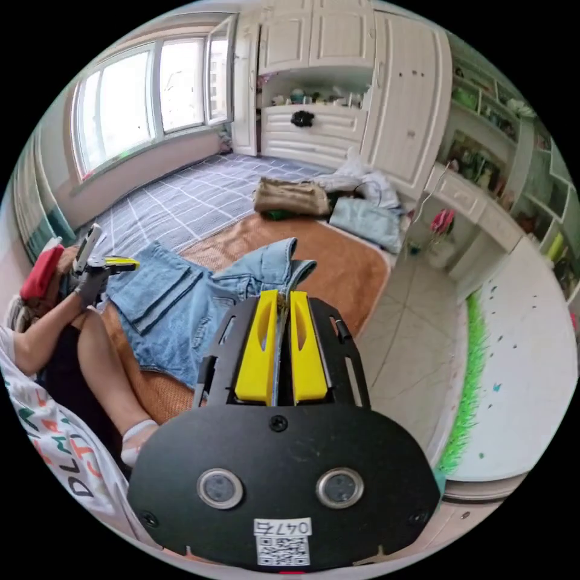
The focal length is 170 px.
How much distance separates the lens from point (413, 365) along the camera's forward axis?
90.9 centimetres

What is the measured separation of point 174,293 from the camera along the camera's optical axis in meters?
0.479

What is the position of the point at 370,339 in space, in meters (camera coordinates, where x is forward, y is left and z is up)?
(1.011, -0.505, -0.281)

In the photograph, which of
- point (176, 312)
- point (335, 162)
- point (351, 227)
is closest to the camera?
point (176, 312)

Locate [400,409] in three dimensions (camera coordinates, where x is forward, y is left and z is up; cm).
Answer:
(75.7, -64.0, -66.9)

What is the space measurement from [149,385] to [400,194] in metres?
1.678

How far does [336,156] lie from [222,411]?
5.214ft

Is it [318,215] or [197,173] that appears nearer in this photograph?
[318,215]

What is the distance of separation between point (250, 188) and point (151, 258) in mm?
777

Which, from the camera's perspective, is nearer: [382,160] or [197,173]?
[382,160]

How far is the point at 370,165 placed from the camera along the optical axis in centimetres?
98.4

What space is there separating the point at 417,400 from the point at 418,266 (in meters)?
1.263

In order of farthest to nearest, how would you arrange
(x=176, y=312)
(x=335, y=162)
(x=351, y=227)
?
(x=335, y=162)
(x=351, y=227)
(x=176, y=312)

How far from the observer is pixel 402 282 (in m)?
1.307

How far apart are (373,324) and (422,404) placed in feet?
2.120

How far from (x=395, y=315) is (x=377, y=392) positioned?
0.573m

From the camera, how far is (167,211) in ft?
2.799

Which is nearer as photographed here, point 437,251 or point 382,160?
point 382,160

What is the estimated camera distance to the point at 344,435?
4.2 cm

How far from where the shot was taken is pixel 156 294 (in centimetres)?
46.7

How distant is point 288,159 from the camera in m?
1.332

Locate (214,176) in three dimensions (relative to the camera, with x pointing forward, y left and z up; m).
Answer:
(1.197, 0.686, 1.053)

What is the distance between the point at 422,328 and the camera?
1.063m
